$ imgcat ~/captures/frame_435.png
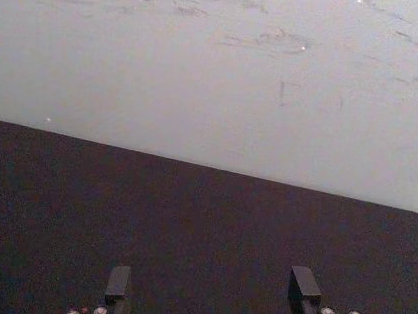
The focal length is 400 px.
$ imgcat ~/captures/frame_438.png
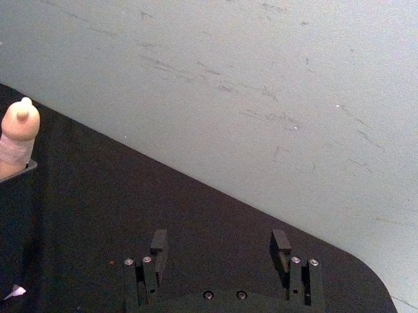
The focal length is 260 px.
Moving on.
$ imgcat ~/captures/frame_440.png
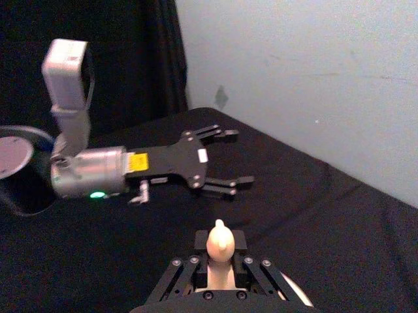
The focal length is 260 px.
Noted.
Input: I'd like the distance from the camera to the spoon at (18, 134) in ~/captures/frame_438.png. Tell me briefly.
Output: It's about 13.7cm away.
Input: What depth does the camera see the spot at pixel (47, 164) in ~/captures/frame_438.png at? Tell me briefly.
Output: Depth: 35.4cm.
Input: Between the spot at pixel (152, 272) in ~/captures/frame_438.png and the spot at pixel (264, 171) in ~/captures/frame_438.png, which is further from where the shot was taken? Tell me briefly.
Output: The spot at pixel (264, 171) in ~/captures/frame_438.png is farther.
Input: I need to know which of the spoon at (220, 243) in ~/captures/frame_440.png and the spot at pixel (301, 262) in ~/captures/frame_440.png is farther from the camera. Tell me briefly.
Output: Probably the spot at pixel (301, 262) in ~/captures/frame_440.png.
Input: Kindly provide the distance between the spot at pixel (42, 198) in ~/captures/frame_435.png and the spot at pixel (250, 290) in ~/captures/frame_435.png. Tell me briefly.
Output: Just about 20.3cm.
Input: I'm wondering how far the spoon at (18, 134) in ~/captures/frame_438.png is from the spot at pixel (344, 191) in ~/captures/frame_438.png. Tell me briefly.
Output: About 41.6cm.
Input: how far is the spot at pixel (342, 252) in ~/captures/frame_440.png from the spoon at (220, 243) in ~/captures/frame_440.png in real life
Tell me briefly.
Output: It comes to 27.2cm.
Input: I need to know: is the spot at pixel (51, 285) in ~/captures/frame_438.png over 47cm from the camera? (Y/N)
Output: N.
